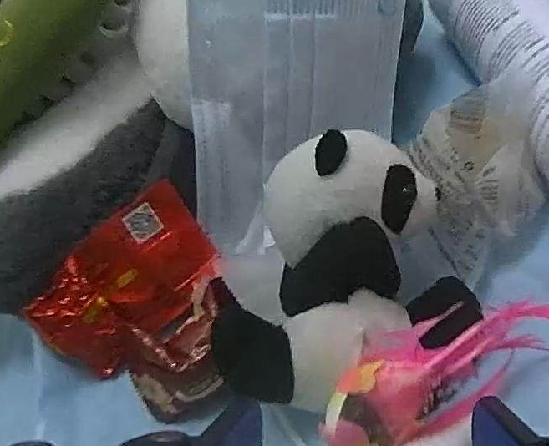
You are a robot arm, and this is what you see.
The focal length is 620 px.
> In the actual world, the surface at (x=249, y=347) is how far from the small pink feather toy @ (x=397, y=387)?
about 5.8 cm
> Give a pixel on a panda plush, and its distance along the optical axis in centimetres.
(x=340, y=246), 21.2 cm
